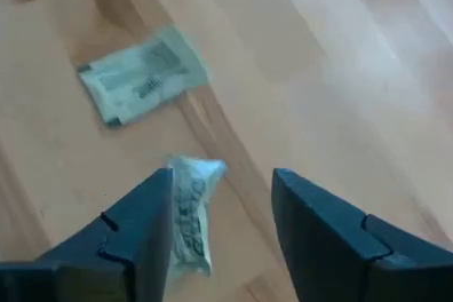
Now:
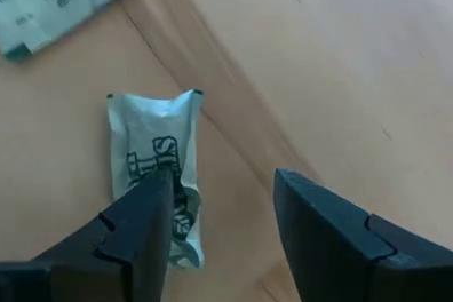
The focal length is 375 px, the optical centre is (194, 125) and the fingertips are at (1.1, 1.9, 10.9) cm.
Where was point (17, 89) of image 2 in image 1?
[111, 146]
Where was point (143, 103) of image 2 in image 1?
[188, 160]
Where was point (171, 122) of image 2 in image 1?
[203, 177]
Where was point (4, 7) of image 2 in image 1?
[108, 95]
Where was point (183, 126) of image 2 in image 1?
[210, 177]
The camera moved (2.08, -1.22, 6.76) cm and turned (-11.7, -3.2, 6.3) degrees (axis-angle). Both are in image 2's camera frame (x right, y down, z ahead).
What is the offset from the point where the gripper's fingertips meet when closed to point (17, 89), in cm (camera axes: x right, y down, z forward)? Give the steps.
In image 1: (111, 146)
Lens distortion: small
Corrected for the turn = (111, 146) rotated by (11.7, 3.2, -6.3) degrees = (131, 77)
Parallax in x = 131 − 17 = 114 px
Pixels from centre = 131 − 194 = -63 px
Depth = (focal length × move right − pixels from centre × move ahead) / parallax = (375 × 2.08 − (-63) × 6.76) / 114 = (780 − (-425.88)) / 114 = 1205.88 / 114 = 10.6 cm
Right of the camera = (x − centre x) × depth / focal length = (17 − 194) × 10.6 / 375 = -5.0 cm
Down from the camera = (y − centre y) × depth / focal length = (89 − 125) × 10.6 / 375 = -1.0 cm
From the fingertips = (right, down, depth) − fingertips = (-5.0, -1.0, 10.6) − (1.1, 1.9, 10.9) = (-6.1, -2.9, -0.3) cm
Would closing now pinch that exact spot? no
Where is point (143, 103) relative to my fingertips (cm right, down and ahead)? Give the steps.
In image 1: (188, 160)
Lens distortion: small
Corrected for the turn = (188, 160) rotated by (11.7, 3.2, -6.3) degrees = (209, 83)
Parallax in x = 209 − 143 = 66 px
Pixels from centre = 209 − 194 = 15 px
Depth = (focal length × move right − pixels from centre × move ahead) / parallax = (375 × 2.08 − 15 × 6.76) / 66 = (780 − 101.4) / 66 = 678.6 / 66 = 10.3 cm
Right of the camera = (x − centre x) × depth / focal length = (143 − 194) × 10.3 / 375 = -1.4 cm
Down from the camera = (y − centre y) × depth / focal length = (103 − 125) × 10.3 / 375 = -0.6 cm
From the fingertips = (right, down, depth) − fingertips = (-1.4, -0.6, 10.3) − (1.1, 1.9, 10.9) = (-2.5, -2.5, -0.6) cm
Would closing now pinch that exact spot? no
